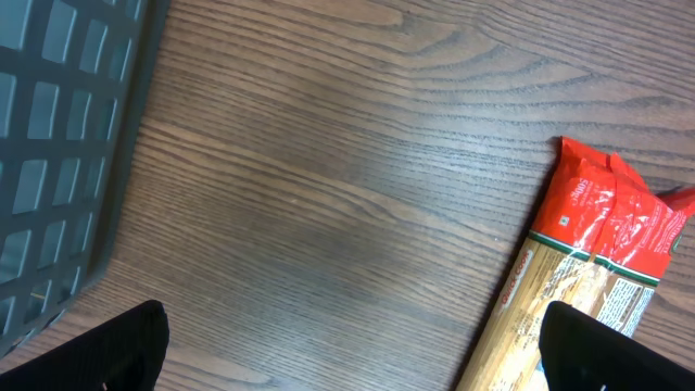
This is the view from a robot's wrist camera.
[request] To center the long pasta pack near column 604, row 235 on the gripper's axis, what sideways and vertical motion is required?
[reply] Right by 15.9 cm, down by 4.5 cm
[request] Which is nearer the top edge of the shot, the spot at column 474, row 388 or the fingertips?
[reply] The fingertips
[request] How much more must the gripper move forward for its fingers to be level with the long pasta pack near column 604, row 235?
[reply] 11.4 cm
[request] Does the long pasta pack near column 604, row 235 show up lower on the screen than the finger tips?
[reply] No
